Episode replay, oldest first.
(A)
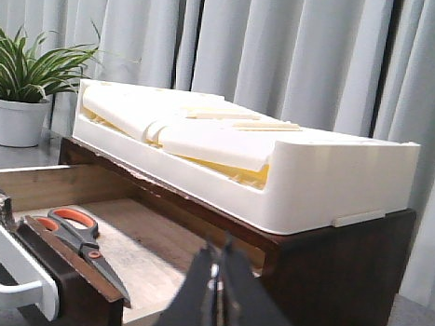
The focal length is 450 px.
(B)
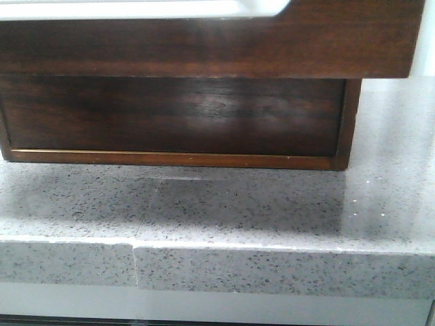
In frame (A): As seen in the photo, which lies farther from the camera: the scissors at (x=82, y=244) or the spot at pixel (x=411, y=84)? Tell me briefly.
My answer is the spot at pixel (x=411, y=84).

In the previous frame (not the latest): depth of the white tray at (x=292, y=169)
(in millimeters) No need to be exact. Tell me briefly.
336 mm.

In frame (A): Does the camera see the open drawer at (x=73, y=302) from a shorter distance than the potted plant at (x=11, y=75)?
Yes.

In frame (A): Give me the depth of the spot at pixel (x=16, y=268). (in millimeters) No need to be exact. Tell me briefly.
349 mm.

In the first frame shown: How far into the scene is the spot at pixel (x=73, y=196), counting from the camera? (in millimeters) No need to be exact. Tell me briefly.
The depth is 531 mm.

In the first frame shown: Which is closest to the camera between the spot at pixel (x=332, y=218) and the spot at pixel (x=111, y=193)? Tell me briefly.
Closer: the spot at pixel (x=332, y=218)

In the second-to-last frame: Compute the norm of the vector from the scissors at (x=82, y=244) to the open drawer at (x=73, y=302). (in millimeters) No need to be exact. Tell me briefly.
It's about 122 mm.

